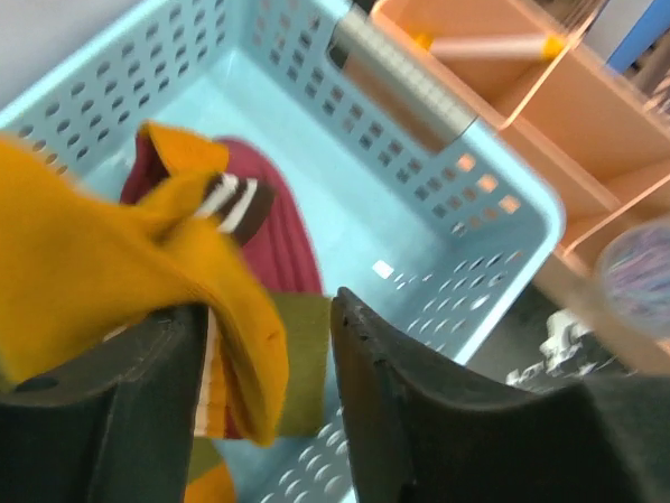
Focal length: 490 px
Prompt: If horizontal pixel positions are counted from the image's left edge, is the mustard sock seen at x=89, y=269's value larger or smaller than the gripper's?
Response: smaller

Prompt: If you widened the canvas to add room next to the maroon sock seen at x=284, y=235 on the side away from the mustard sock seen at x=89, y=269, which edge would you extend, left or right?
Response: right

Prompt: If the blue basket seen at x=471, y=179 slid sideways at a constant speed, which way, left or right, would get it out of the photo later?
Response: left

